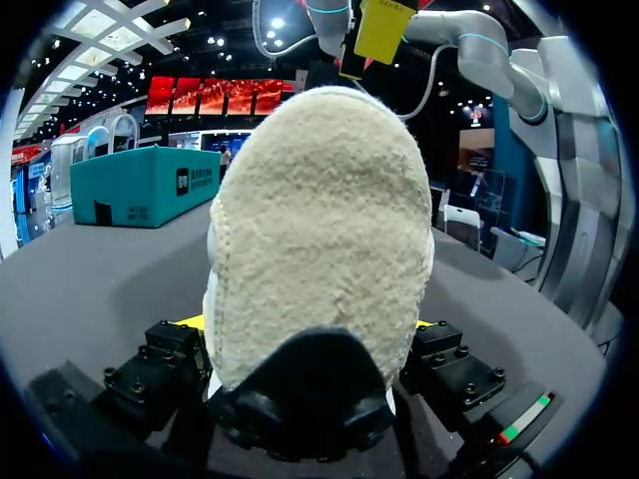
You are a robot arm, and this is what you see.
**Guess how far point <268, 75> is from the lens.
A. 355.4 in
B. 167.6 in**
B

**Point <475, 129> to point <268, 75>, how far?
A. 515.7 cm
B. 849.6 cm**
A

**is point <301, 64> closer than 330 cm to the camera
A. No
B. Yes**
A

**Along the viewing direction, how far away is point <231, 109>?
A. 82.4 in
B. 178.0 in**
B

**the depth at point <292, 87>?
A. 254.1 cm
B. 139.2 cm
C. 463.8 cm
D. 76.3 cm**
C

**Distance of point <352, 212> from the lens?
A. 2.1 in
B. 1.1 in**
A

